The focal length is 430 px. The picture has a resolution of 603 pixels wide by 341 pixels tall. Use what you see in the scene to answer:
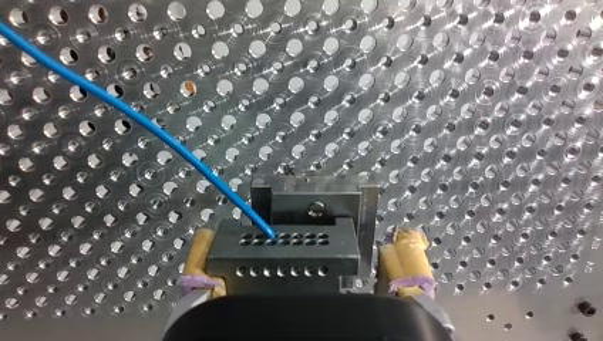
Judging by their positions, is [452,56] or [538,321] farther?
[538,321]

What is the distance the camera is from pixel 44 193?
262 millimetres

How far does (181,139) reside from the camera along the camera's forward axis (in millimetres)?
259

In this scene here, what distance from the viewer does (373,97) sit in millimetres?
256

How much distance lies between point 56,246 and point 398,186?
229mm

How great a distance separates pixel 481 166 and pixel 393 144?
6.1cm

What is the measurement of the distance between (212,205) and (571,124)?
0.234 metres

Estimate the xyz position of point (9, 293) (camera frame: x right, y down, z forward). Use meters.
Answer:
(-0.196, 0.074, 0.285)

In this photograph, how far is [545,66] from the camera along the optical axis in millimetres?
255

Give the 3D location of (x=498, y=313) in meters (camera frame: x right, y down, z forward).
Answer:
(0.149, 0.100, 0.329)

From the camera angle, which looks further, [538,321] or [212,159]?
[538,321]

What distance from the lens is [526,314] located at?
13.19 inches

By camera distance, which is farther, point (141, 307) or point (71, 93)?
point (141, 307)

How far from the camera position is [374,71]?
0.250 meters

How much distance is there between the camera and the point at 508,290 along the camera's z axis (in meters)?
0.321

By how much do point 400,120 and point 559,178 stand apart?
0.119 metres

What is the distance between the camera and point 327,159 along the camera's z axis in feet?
0.891

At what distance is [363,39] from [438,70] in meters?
0.049

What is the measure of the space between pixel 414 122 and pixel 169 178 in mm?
156

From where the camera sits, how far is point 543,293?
0.323m

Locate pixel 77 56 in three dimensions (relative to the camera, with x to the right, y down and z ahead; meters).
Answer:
(-0.126, -0.071, 0.240)
